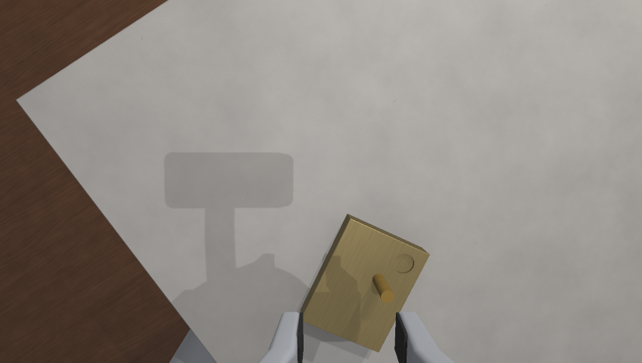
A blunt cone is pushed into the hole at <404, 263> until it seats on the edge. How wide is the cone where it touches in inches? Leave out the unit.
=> 0.8
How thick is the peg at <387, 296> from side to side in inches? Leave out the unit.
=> 0.5
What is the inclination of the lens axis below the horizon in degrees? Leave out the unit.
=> 82
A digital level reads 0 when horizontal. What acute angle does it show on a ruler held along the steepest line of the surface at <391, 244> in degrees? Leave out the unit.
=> 0
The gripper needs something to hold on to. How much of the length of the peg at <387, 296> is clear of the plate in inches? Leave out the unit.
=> 1.4
